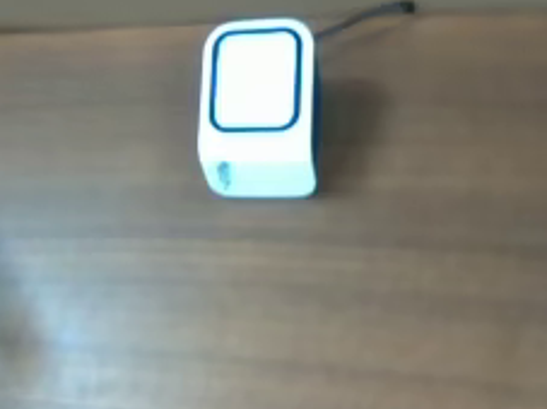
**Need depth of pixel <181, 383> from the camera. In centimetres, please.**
The camera is 58.7 cm from pixel <181, 383>.

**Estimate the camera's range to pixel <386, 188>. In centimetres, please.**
Approximately 63.3 cm.

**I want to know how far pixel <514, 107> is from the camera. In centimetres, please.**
I'd say 64.6 cm.

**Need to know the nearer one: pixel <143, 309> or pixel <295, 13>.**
Pixel <143, 309> sits closer.

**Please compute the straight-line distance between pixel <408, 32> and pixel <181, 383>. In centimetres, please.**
About 36.5 cm, straight-line.

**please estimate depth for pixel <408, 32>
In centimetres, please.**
Depth: 70.5 cm.

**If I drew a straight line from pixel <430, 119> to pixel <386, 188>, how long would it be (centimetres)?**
~7.4 cm

